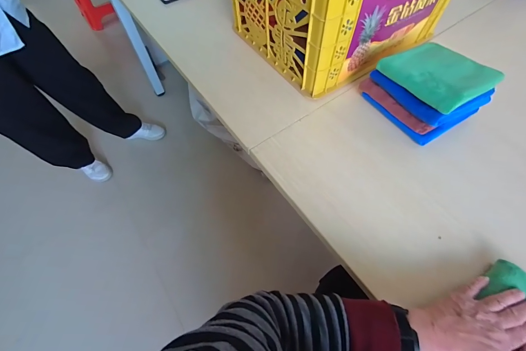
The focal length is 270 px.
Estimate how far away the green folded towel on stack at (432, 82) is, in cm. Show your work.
Endpoints: (376, 65), (503, 77)
Real size: about 25.2 cm
Size in the image = sqrt((503 - 376)^2 + (77 - 65)^2) = 128 px
Distance = focal length * real size / size in the image = 270 * 25.2 / 128 = 53.2 cm
